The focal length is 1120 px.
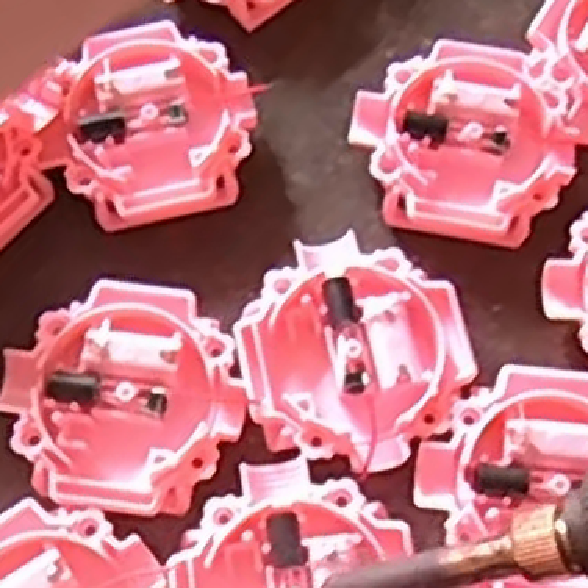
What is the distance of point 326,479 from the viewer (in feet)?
0.814

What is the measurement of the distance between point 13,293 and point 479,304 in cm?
11.6

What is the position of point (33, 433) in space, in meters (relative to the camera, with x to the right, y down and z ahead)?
(-0.059, 0.031, 0.252)

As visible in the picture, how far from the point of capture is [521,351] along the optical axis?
27.2 cm

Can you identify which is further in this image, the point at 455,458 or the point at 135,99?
the point at 135,99

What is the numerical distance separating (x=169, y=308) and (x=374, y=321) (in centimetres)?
4.8

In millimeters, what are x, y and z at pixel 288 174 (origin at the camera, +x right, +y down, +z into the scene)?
(-1, -31, 291)

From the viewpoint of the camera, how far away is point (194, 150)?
0.913 ft

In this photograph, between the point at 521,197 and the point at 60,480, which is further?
the point at 521,197

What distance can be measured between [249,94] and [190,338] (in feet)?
0.224

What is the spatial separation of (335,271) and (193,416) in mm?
48

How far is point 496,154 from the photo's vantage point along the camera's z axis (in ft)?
0.920

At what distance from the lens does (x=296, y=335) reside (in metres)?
0.264

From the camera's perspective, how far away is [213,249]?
0.283 meters

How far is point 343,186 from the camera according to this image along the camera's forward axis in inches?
11.43

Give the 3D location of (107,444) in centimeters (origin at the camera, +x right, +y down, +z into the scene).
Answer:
(-4.3, 3.4, 25.6)

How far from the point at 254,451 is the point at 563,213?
0.314 ft

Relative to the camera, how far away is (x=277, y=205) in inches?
11.32

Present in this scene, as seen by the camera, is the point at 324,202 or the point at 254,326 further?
the point at 324,202

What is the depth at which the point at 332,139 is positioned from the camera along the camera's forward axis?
0.294m

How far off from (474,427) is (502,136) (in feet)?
0.246
